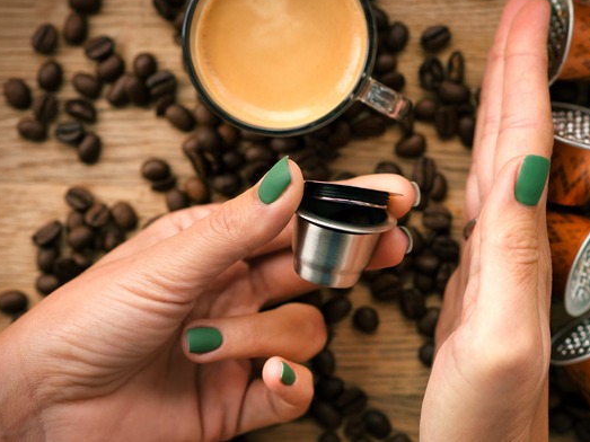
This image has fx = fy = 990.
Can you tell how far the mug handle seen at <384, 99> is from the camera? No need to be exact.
approximately 33 cm
